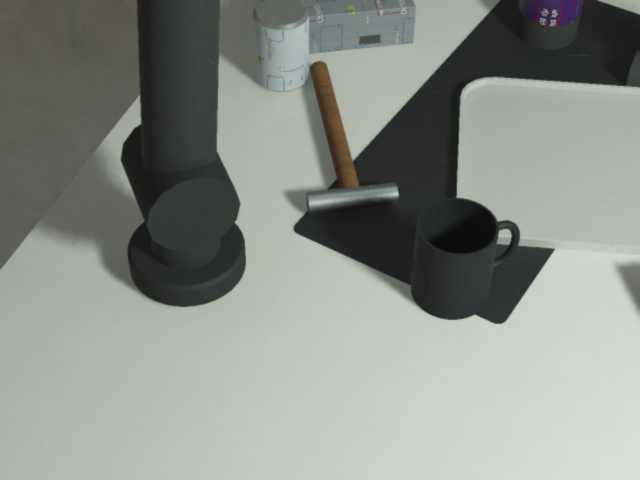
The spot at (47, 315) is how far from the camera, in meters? 1.34 m
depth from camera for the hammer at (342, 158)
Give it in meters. 1.49 m
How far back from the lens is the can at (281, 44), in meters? 1.56 m
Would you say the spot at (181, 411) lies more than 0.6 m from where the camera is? yes
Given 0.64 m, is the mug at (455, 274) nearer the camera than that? no
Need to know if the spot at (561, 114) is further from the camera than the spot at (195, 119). yes
